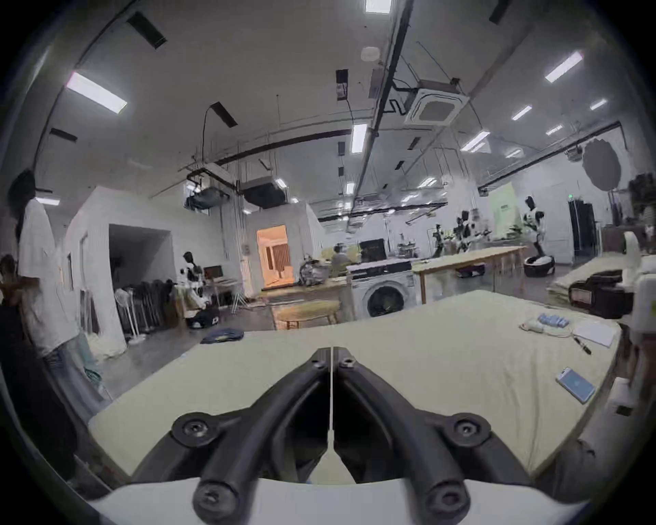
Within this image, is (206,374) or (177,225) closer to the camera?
(206,374)

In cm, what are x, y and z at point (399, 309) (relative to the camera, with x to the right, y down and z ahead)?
(68.1, 43.8, 174.0)

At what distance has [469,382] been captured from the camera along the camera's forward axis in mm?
407

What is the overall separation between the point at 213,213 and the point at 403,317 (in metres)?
6.971

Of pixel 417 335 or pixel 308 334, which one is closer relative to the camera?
pixel 417 335

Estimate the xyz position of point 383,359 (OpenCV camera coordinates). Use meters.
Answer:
(0.217, 0.379, 0.687)

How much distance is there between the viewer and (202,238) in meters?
5.184

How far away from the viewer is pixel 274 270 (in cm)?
683.5

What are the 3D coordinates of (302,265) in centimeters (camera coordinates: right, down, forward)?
(-26.8, 2.7, 201.7)

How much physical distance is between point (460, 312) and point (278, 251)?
6437 mm

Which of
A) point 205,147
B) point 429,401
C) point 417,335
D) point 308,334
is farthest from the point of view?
point 205,147

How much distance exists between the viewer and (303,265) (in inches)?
79.22

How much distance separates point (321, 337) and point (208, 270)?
513.2 cm

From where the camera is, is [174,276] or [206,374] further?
[174,276]

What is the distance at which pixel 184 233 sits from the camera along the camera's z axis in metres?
4.462

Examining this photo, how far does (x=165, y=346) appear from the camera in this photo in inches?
92.83

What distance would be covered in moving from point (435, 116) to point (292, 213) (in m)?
5.321

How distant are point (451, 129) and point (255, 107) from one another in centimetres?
694.3

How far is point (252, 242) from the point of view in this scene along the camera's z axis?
263.84 inches

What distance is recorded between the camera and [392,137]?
6.342 meters

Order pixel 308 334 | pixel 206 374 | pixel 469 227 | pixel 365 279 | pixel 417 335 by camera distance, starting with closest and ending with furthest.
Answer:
1. pixel 206 374
2. pixel 417 335
3. pixel 308 334
4. pixel 365 279
5. pixel 469 227

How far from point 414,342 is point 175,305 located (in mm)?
5159

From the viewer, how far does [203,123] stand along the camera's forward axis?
12.475ft
